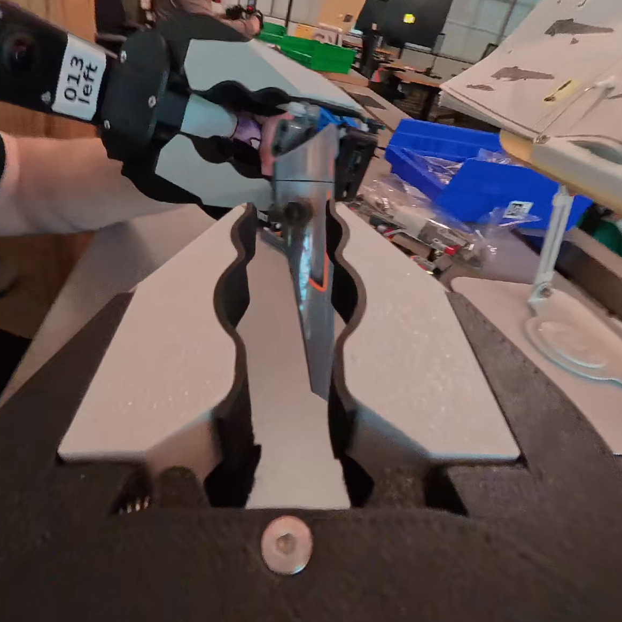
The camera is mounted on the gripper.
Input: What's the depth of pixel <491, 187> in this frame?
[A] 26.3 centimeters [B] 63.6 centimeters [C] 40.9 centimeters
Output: B
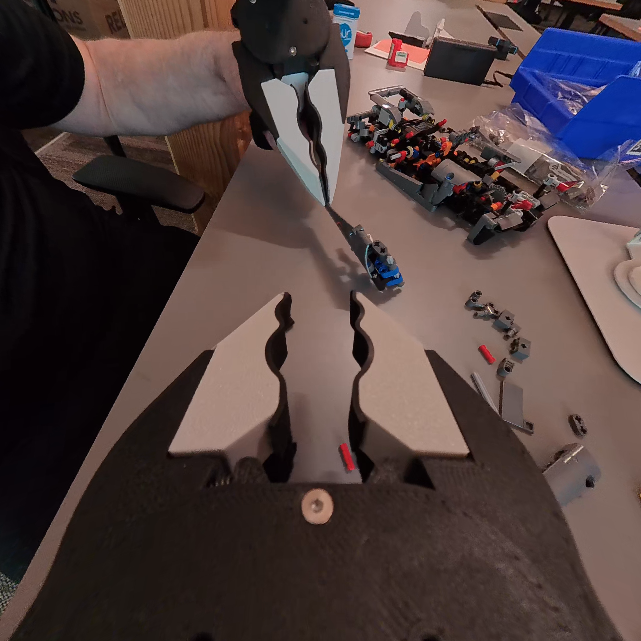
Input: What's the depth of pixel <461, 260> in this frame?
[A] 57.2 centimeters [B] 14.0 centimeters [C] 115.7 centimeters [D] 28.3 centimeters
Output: D
